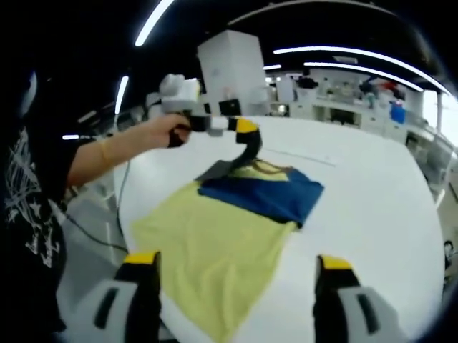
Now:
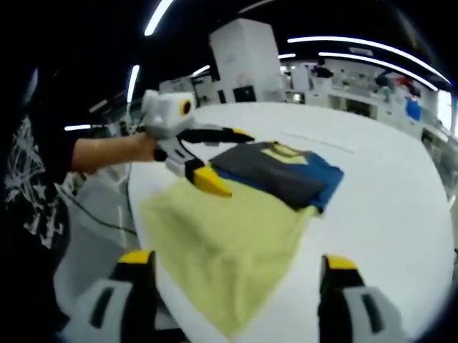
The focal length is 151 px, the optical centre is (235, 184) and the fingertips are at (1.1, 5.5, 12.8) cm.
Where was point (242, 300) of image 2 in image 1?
[230, 308]
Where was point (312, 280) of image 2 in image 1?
[294, 289]
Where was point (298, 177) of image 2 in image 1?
[279, 194]
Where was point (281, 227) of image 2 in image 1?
[263, 242]
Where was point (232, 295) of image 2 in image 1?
[220, 303]
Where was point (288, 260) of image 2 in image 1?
[269, 272]
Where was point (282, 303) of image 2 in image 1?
[267, 311]
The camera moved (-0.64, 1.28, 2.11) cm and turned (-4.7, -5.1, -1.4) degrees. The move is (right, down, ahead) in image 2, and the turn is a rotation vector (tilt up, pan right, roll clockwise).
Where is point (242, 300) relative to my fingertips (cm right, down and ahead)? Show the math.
Same point in image 1: (230, 308)
Lens distortion: too large to triangulate
Depth: about 15.1 cm
Right of the camera: about 1.0 cm
Down from the camera: about 14.8 cm
From the fingertips = (right, down, depth) - fingertips = (1.0, 14.8, 15.1) - (1.1, 5.5, 12.8) = (-0.1, 9.3, 2.3) cm
Would the fingertips close on that exact spot? no
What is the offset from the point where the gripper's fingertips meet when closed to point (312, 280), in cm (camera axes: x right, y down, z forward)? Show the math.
Same point in image 1: (294, 289)
Lens distortion: too large to triangulate
Depth: about 15.1 cm
Right of the camera: about 10.2 cm
Down from the camera: about 12.7 cm
From the fingertips = (right, down, depth) - fingertips = (10.2, 12.7, 15.1) - (1.1, 5.5, 12.8) = (9.1, 7.2, 2.3) cm
Would the fingertips close on that exact spot? no
